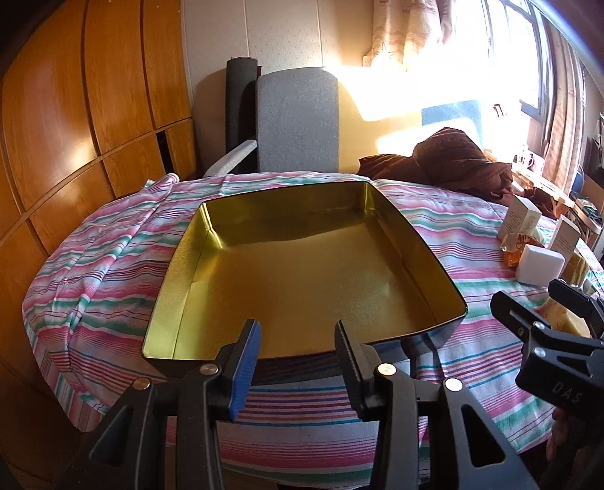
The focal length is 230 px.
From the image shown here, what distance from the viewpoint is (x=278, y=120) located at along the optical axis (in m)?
0.890

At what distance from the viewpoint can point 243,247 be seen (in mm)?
320

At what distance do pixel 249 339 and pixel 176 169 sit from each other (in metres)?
1.222

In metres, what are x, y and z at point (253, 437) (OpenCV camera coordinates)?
(-0.034, 0.136, 0.142)

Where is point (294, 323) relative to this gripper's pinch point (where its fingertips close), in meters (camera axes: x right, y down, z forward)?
(-0.002, 0.024, 0.092)

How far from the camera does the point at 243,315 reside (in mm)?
233

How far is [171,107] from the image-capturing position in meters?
0.902

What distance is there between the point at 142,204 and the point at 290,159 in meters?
0.686

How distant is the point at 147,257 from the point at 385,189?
0.465 meters

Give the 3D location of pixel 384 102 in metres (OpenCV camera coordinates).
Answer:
(0.378, -0.693, 0.769)

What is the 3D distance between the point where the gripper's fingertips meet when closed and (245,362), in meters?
0.049

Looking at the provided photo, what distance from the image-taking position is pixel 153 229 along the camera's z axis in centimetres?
39.0

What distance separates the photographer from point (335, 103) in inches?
31.94

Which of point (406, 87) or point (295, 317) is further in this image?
point (406, 87)

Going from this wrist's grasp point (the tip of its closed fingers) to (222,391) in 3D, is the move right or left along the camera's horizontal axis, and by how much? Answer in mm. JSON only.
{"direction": "left", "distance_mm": 26}

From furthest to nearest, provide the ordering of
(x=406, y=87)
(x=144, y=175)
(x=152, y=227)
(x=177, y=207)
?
(x=144, y=175)
(x=406, y=87)
(x=177, y=207)
(x=152, y=227)

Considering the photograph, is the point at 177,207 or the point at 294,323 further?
the point at 177,207

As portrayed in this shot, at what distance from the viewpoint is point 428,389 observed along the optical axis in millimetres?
66

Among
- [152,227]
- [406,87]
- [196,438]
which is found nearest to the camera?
[196,438]

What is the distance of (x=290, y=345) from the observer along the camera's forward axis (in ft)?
0.674

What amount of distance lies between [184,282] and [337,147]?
2.940 ft

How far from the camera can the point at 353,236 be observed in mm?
320

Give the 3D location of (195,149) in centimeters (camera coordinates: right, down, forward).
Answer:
(-62.4, -70.2, 120.3)

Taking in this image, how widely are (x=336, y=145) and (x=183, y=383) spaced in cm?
102.7

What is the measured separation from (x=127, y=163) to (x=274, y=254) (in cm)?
89.8

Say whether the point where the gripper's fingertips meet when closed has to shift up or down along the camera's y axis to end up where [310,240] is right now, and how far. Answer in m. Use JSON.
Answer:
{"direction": "up", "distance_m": 0.067}

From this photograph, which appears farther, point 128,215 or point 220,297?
point 128,215
